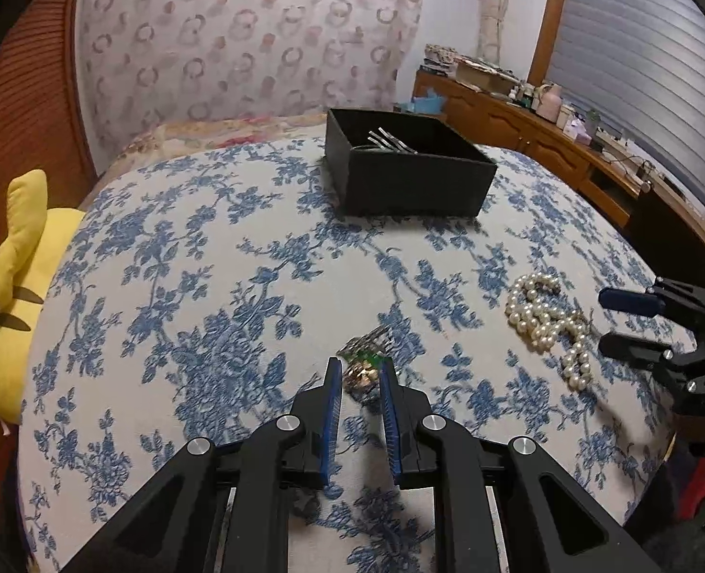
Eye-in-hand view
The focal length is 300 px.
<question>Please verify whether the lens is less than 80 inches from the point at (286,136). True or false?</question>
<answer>True</answer>
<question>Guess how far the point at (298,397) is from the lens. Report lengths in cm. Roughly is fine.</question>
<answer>9 centimetres</answer>
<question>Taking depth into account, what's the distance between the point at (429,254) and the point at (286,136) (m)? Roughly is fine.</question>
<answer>1.06 metres</answer>
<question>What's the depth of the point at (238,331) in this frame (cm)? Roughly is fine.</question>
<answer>15 centimetres</answer>
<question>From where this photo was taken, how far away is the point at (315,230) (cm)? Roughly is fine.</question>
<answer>21 centimetres</answer>
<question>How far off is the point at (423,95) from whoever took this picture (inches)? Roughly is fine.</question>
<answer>73 inches</answer>
